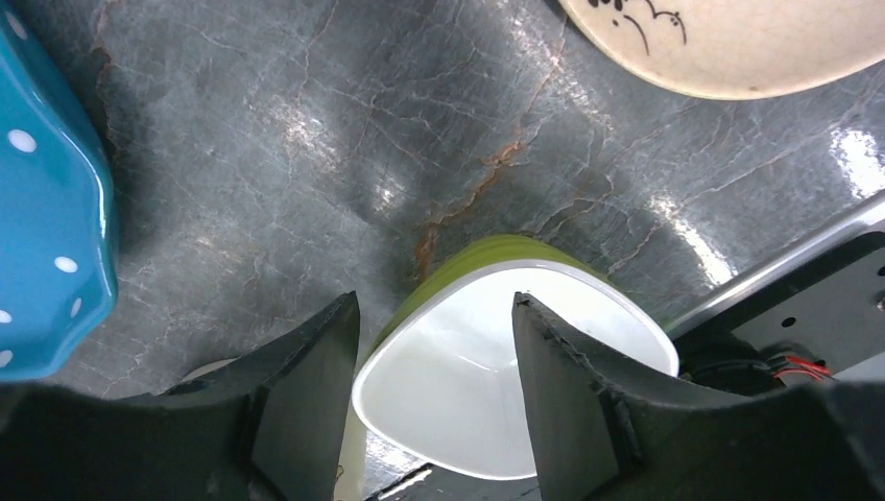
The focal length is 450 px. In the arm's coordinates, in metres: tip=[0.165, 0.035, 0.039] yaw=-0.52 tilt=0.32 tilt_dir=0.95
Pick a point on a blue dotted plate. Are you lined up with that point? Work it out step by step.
Blue dotted plate: at (56, 190)
Spot straight below the gripper: (433, 245)
Error right in the image ≈ -0.125 m
Error up in the image ≈ 0.032 m
Image right, in the arm's axes = (cos(yaw), sin(yaw)) = (cos(-0.52), sin(-0.52)) = (0.868, -0.497)
Image up, in the arm's axes = (-sin(yaw), cos(yaw)) = (0.497, 0.868)
Move = error right × image right + error up × image up = -0.125 × (0.868, -0.497) + 0.032 × (0.497, 0.868) = (-0.093, 0.090) m
Target = tip + move = (0.165, 0.035) + (-0.093, 0.090) = (0.072, 0.125) m
Distance to move = √((-0.093)² + 0.090²) = 0.129 m
Lined up (within 0.02 m)? 0.129 ≥ 0.02, so no
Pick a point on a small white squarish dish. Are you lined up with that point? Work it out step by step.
Small white squarish dish: at (437, 388)
Spot straight below the gripper: (433, 245)
Error right in the image ≈ 0.001 m
Error up in the image ≈ -0.060 m
Image right, in the arm's axes = (cos(yaw), sin(yaw)) = (cos(-0.52), sin(-0.52)) = (0.868, -0.497)
Image up, in the arm's axes = (-sin(yaw), cos(yaw)) = (0.497, 0.868)
Move = error right × image right + error up × image up = 0.001 × (0.868, -0.497) + (-0.060) × (0.497, 0.868) = (-0.029, -0.053) m
Target = tip + move = (0.165, 0.035) + (-0.029, -0.053) = (0.136, -0.018) m
Distance to move = √((-0.029)² + (-0.053)²) = 0.060 m
Lined up (within 0.02 m)? 0.060 ≥ 0.02, so no
